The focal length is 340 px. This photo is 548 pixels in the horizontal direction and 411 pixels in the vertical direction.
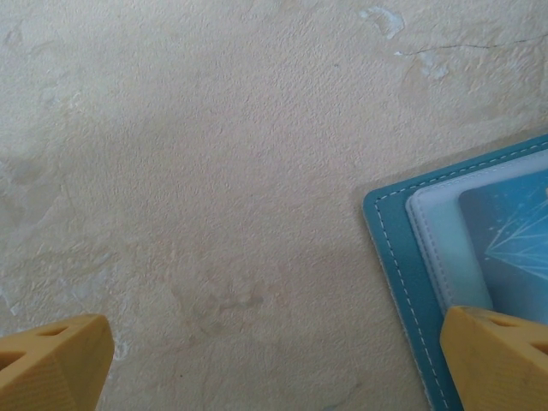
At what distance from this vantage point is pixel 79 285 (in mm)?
119

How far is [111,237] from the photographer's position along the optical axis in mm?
119

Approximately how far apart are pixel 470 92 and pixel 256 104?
0.231ft

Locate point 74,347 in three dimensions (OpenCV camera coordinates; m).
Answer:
(-0.047, 0.035, 0.080)

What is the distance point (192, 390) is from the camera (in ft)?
0.357

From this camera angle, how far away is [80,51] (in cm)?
13.0

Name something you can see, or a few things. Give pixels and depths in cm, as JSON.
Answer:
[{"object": "table", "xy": [214, 171], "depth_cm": 11.6}]

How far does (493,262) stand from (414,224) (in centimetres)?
2.4

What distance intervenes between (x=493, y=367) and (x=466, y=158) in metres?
0.061

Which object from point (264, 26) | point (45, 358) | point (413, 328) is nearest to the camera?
point (45, 358)

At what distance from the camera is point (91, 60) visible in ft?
0.421

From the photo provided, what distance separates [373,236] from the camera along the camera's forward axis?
0.104m

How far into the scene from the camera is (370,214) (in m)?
0.105

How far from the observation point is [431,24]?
11.1cm

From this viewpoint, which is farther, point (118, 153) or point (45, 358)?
point (118, 153)

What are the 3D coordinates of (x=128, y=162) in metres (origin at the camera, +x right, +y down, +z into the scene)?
(-0.052, -0.015, 0.121)

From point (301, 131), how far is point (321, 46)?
3.1cm

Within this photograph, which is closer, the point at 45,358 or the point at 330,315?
the point at 45,358
